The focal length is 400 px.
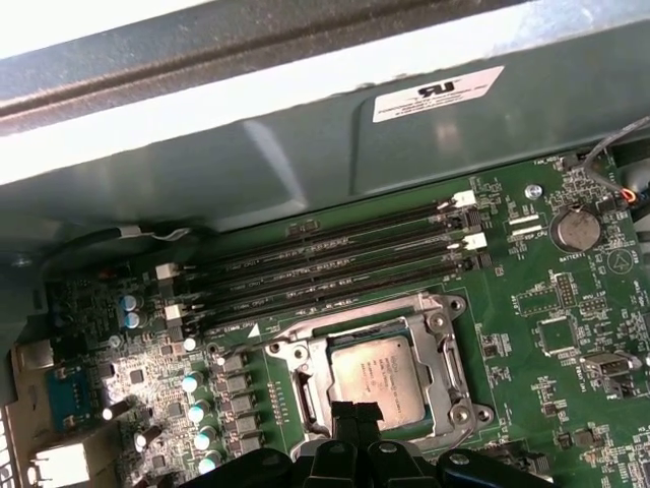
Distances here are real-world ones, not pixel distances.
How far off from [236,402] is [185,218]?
0.094 meters

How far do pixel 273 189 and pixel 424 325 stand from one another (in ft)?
0.325

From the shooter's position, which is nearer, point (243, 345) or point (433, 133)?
point (433, 133)

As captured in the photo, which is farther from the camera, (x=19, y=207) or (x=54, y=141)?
(x=19, y=207)

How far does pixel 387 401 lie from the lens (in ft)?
0.633

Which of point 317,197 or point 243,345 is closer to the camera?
point 317,197

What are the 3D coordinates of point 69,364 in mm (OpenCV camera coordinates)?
(-134, 60, 209)

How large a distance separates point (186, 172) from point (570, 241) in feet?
0.586

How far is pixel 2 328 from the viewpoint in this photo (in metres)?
0.155

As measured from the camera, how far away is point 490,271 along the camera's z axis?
0.202 m

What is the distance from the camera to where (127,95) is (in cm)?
6.1

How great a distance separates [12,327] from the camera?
16.0 centimetres

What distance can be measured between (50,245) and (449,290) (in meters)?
0.178

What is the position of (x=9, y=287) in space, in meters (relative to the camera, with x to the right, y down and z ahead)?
(-0.126, 0.015, 0.159)

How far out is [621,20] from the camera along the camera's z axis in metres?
0.058

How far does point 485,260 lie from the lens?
18.5cm

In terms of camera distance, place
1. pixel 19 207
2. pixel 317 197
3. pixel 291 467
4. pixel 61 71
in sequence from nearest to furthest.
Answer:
1. pixel 61 71
2. pixel 291 467
3. pixel 19 207
4. pixel 317 197

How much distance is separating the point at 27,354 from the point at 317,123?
0.598 feet

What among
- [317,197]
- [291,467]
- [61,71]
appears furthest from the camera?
[317,197]

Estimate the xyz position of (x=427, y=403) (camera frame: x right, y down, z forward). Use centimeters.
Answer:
(5.0, 7.5, 19.4)

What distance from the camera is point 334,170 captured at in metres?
0.142

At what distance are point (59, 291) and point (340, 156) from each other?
7.02 inches

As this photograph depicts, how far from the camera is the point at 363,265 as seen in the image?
204 mm
